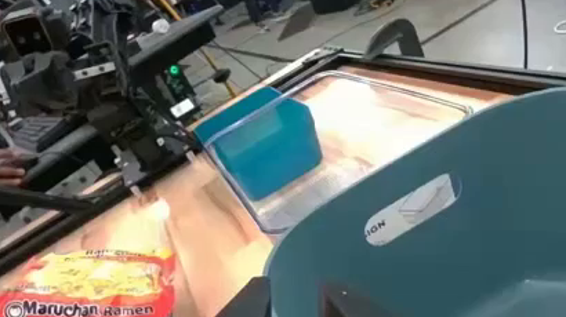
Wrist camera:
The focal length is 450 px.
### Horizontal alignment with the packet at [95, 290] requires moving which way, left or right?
It's left for the packet at [95, 290].

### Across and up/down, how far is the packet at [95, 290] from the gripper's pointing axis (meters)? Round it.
Move 0.13 meters to the left and 0.11 meters down.

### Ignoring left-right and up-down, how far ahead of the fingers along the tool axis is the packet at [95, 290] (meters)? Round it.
0.19 meters in the pointing direction.

